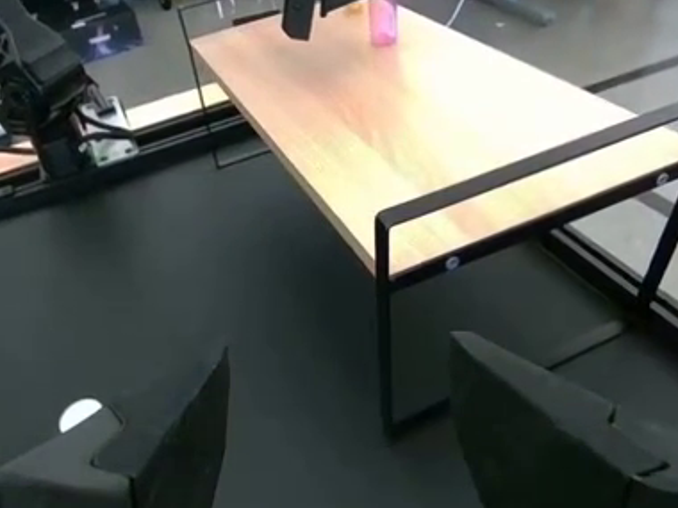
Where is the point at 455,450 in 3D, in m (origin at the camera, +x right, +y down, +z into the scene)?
(0.071, 0.121, 0.365)

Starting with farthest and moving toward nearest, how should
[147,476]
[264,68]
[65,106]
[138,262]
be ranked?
1. [65,106]
2. [138,262]
3. [264,68]
4. [147,476]

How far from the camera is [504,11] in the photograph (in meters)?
3.223

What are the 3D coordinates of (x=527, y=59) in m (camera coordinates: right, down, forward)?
(0.855, -0.894, 2.750)

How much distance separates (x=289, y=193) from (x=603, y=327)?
31.3 centimetres

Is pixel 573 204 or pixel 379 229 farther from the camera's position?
pixel 573 204

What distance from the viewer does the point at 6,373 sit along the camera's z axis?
43.8cm

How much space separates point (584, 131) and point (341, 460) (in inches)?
9.74

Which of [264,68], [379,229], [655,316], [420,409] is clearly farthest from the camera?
[264,68]

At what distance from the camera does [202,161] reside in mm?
666

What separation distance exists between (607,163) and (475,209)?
81 mm

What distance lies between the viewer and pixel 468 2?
3.408 meters

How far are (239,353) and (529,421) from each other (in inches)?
14.79

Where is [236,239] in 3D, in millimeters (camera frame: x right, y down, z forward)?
(-99, -14, 546)

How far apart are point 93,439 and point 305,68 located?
1.460 feet

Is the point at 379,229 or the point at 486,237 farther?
the point at 486,237

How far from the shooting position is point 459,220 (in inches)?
11.81

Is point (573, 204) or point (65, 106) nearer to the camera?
point (573, 204)

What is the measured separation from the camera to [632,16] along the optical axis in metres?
2.973

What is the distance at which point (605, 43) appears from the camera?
2779 mm

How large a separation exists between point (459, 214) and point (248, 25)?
36.8 centimetres

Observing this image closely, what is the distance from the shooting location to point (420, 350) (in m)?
0.427

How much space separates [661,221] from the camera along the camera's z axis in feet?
5.894
